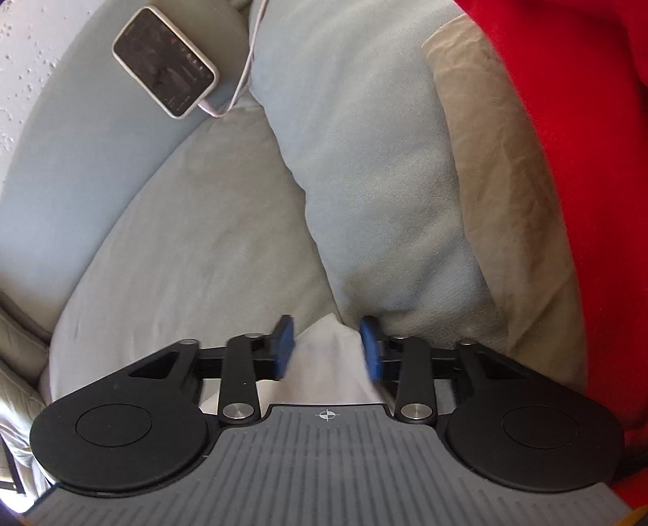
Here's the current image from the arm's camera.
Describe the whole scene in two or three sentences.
A black and grey gripper with blue-tipped jaws is seen from above, over soft grey upholstery that looks like a sofa. A phone-like device with a dark screen and a pale cable plugged into it rests at the upper left. Tan and bright red fabric lie on the right, and a bit of white cloth is between the jaws.

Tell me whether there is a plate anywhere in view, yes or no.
No, there is no plate in view.

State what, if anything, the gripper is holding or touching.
The gripper's jaws appear to be closing around a piece of white cloth.

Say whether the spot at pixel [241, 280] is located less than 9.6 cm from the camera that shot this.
no

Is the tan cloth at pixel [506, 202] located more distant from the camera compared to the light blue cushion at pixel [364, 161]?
no

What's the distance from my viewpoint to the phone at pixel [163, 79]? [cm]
27.3 cm

